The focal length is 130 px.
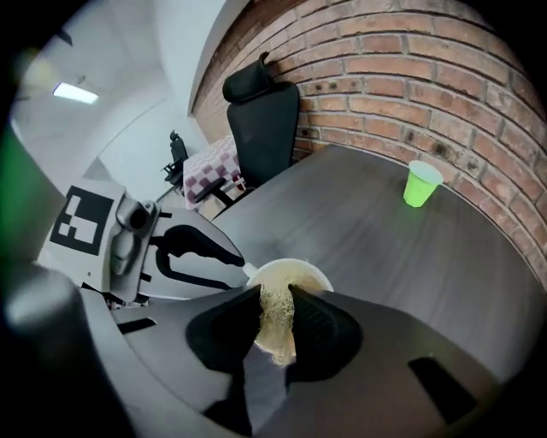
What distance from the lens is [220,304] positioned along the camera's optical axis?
0.199 feet

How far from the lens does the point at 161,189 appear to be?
109.02 inches

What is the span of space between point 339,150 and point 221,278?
0.552 metres

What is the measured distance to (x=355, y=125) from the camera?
34.1 cm

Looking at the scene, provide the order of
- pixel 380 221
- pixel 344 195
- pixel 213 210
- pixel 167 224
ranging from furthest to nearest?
pixel 213 210
pixel 344 195
pixel 380 221
pixel 167 224

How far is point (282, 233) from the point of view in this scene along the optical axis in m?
0.270

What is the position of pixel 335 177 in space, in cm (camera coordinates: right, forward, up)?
(16.8, 33.4, 12.4)

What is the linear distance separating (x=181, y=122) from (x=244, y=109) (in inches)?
125.77

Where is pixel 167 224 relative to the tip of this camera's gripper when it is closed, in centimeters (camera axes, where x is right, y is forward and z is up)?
(-11.4, 1.4, 5.0)

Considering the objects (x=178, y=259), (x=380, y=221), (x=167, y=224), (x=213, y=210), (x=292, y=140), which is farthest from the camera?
(x=213, y=210)

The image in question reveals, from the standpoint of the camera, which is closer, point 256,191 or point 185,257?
point 185,257

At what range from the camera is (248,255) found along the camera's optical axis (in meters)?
0.261

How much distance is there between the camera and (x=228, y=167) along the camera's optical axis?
2.737 ft

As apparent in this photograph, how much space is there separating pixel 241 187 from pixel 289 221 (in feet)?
5.395

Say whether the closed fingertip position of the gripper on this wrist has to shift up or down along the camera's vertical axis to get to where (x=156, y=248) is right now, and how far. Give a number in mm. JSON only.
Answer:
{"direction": "up", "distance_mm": 25}

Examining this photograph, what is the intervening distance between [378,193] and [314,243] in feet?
0.669

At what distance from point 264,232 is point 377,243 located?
0.227m

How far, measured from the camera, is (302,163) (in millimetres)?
427

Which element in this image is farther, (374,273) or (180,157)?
(180,157)

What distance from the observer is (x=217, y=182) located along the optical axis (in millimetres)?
803

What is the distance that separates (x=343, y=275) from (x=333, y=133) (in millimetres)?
520

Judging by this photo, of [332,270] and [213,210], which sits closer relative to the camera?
[332,270]

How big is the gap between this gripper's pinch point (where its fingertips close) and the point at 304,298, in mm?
39

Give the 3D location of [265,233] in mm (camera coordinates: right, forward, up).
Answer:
(-23, 284, -25)

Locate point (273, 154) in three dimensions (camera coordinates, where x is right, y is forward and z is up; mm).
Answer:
(-13, 583, 325)

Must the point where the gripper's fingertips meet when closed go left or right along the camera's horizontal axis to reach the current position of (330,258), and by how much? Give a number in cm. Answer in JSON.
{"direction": "right", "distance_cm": 10.1}

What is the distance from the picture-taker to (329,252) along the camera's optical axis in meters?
0.215
